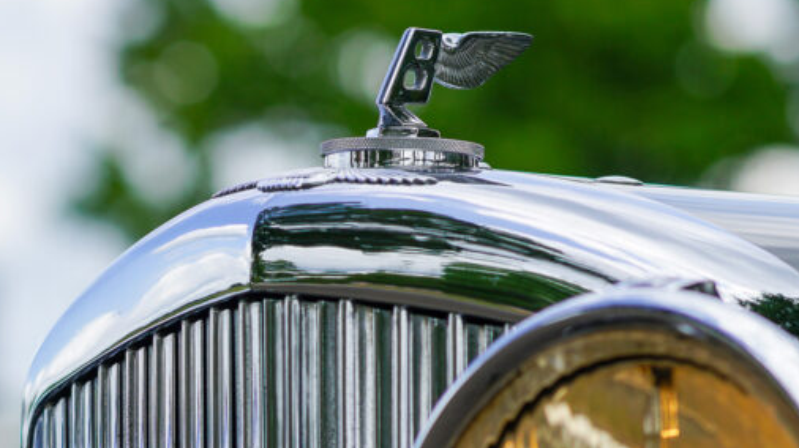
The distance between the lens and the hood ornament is 1.45 metres.
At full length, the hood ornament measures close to 0.13 metres.
